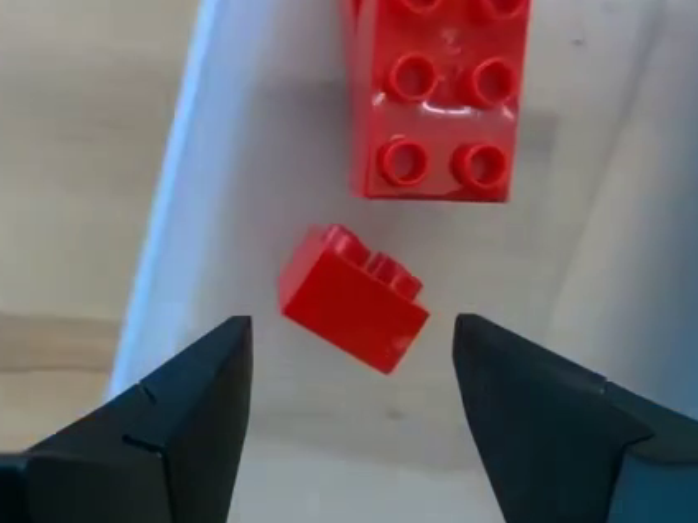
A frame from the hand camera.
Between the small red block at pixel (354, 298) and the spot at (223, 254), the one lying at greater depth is the spot at (223, 254).
